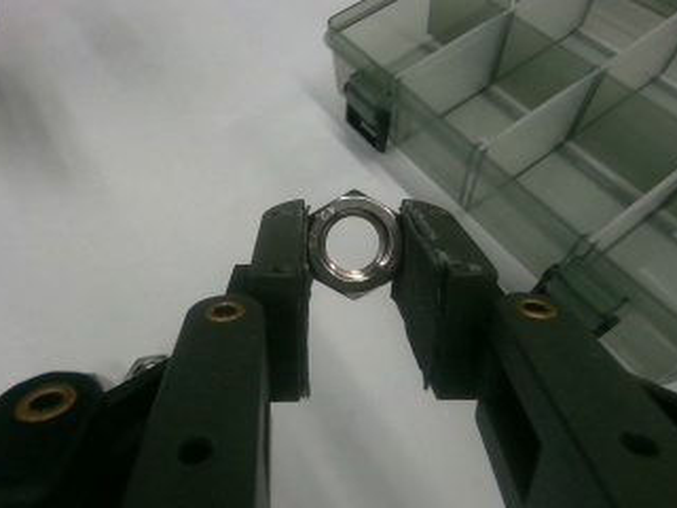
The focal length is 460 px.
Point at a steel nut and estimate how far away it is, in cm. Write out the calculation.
Pixel: (350, 280)
Edge pixels: (331, 204), (378, 284)
Apparent size = √((378 - 331)² + (284 - 204)²) = 93 px
True size ≈ 2.0 cm
Distance = focal length · true size / apparent size = 460 · 2.0 / 93 = 9.9 cm
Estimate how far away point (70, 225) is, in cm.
22.2
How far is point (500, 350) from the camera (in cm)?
7.2
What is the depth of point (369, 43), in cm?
22.6
